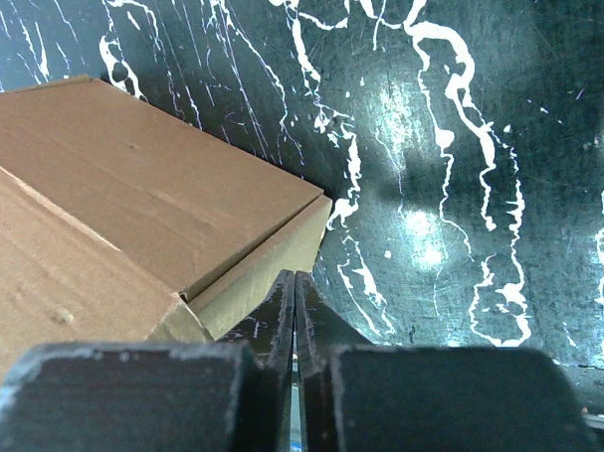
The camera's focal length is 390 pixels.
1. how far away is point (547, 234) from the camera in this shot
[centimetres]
14.2cm
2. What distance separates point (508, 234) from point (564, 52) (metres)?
0.064m
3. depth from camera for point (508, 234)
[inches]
5.9in
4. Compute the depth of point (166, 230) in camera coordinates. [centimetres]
14.2cm
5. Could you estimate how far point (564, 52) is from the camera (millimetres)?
119mm
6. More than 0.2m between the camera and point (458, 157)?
no
